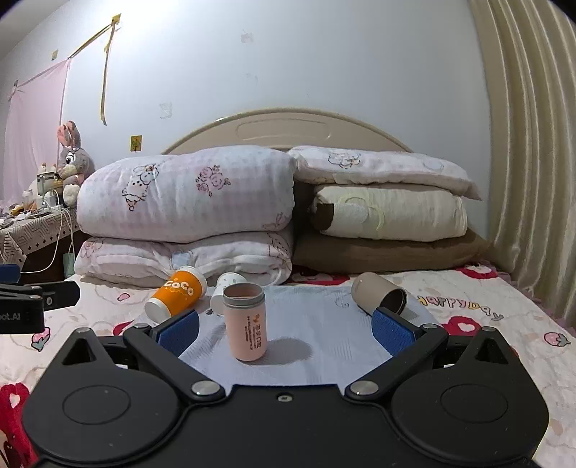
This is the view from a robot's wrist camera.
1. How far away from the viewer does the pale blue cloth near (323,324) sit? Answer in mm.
about 500mm
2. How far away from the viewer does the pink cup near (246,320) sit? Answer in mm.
about 385mm
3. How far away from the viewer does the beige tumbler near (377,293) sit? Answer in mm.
about 487mm
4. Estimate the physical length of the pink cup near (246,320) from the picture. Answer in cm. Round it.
about 13cm
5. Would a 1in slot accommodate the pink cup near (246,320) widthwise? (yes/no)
no
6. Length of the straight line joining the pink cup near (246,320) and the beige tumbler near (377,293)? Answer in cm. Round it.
about 26cm
